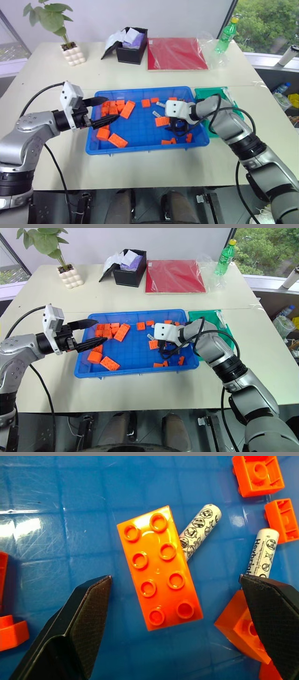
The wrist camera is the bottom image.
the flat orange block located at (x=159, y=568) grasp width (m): 0.030
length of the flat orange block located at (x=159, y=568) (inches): 2.4
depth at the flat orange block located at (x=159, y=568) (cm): 9.7
